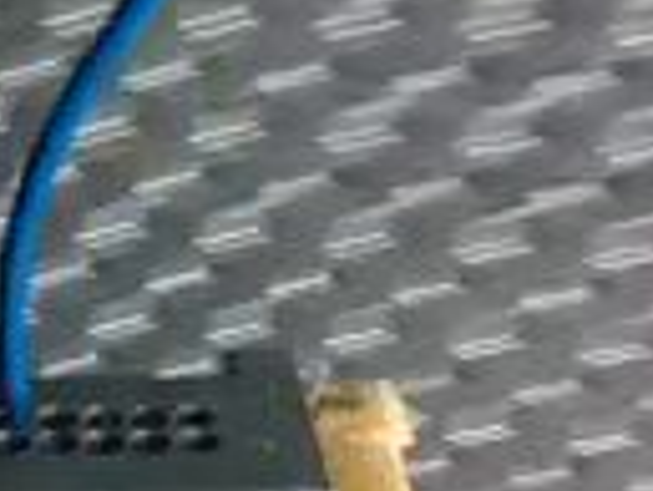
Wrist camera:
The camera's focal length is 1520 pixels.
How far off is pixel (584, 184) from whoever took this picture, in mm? 243 millimeters
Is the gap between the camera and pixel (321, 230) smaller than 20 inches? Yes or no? Yes
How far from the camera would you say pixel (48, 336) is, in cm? 26.3 centimeters
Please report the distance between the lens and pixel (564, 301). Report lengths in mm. 257 millimeters
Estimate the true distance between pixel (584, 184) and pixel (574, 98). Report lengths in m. 0.015 meters
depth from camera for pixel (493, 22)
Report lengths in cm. 22.6 centimeters
